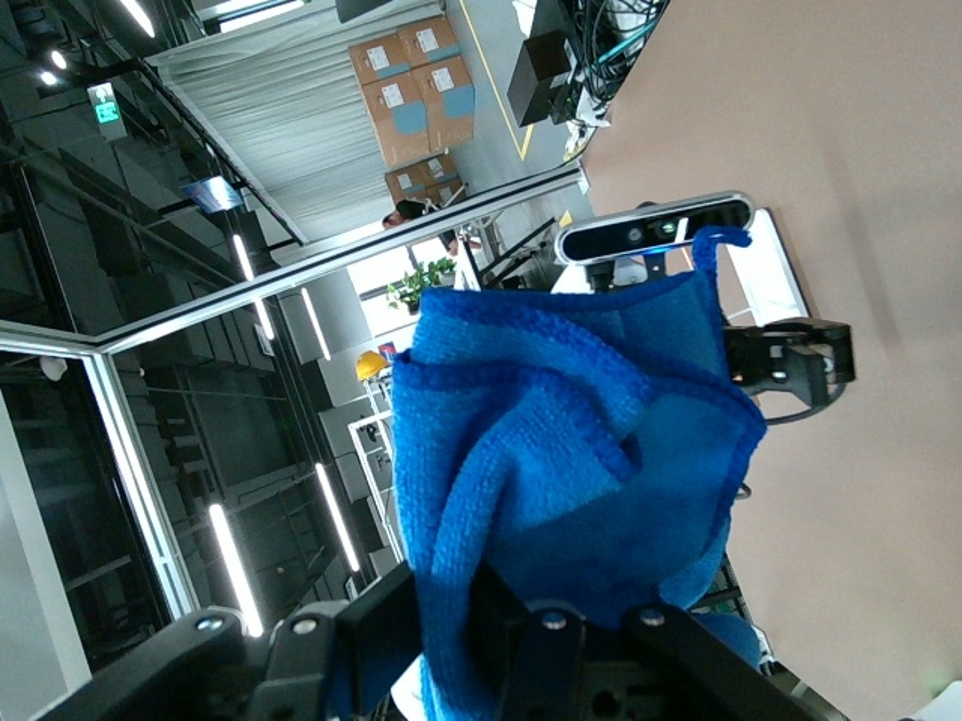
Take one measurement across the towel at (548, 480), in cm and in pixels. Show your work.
Actual span ≈ 8.7 cm
Edges: (398, 500), (754, 453)
Span in pixels = sqrt((754 - 398)^2 + (500 - 453)^2) = 359 px
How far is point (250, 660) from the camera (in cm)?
10.4
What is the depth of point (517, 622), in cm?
11.1
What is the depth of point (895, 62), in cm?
49.9
